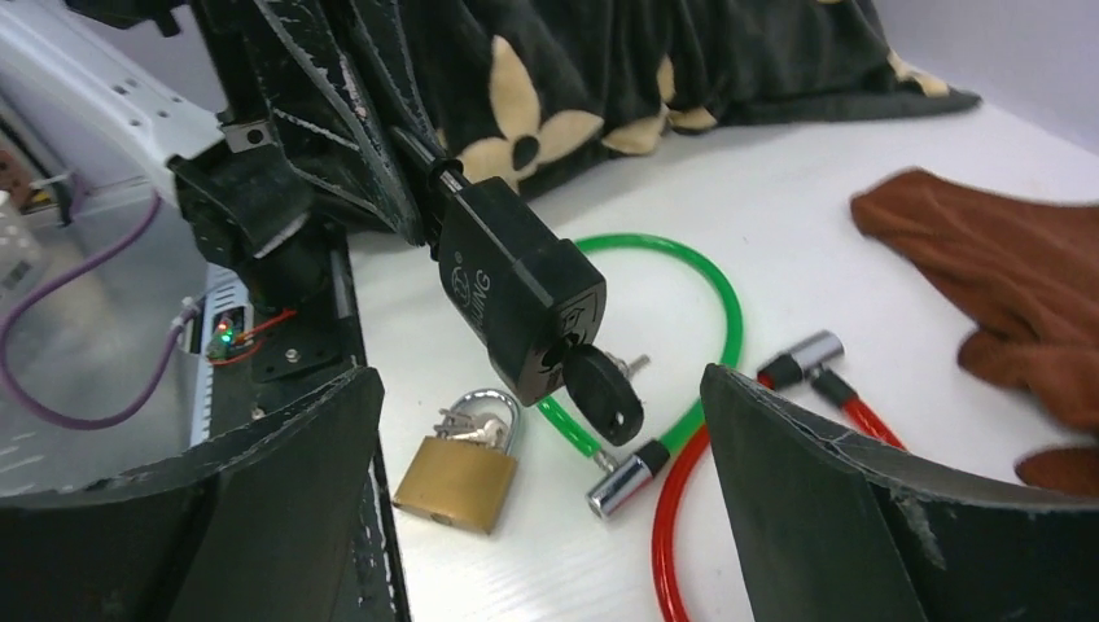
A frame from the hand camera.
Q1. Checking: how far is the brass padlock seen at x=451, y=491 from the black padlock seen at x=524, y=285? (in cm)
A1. Around 24.5 centimeters, point to point.

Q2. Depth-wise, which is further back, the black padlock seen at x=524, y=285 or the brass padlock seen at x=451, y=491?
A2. My answer is the brass padlock.

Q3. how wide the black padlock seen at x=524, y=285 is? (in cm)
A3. 5.5 centimeters

